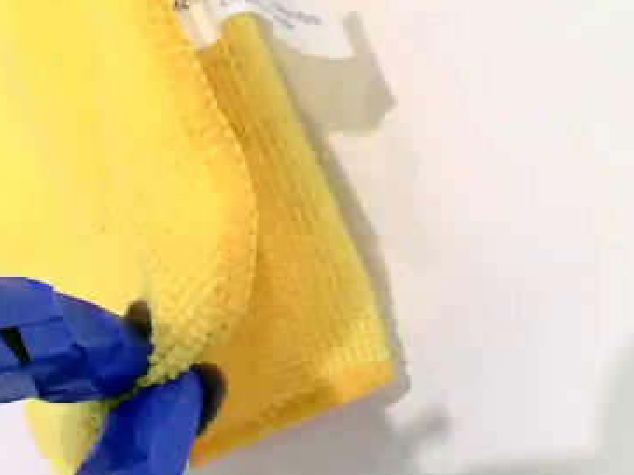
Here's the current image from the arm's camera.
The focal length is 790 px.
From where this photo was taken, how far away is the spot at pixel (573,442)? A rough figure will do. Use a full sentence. In camera coordinates, the spot at pixel (573,442) has a depth of 7 inches.
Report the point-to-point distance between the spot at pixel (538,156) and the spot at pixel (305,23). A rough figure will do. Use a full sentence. Between the spot at pixel (538,156) and the spot at pixel (305,23), the distance is 2 inches.
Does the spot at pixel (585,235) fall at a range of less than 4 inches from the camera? no
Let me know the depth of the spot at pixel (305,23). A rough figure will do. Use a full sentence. Measured from the camera, the spot at pixel (305,23) is 7 inches away.
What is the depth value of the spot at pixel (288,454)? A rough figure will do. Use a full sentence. Seen from the camera, the spot at pixel (288,454) lies at a depth of 8 inches.
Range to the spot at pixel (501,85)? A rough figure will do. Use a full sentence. In this image, the depth of the spot at pixel (501,85) is roughly 6 inches.
